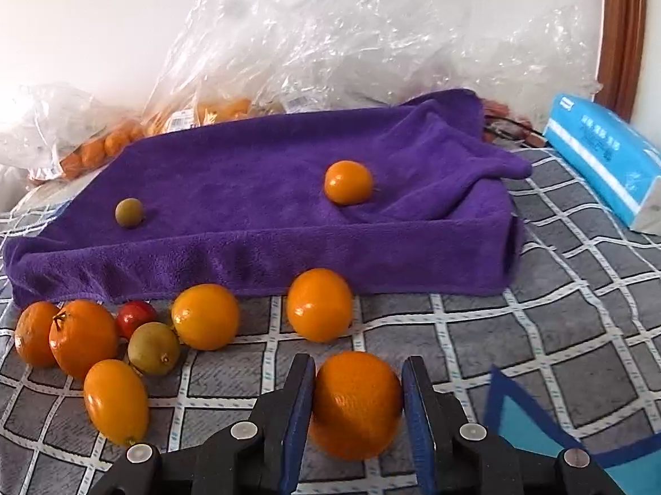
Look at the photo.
Any small red fruit in view? Answer yes or no.
Answer: Yes.
Give the pixel coordinates of a small orange.
Answer: [348, 182]
Find the distance between the blue tissue pack and the camera.
Answer: About 8.3 in.
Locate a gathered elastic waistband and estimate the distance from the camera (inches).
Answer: This image doesn't seem to have a gathered elastic waistband in it.
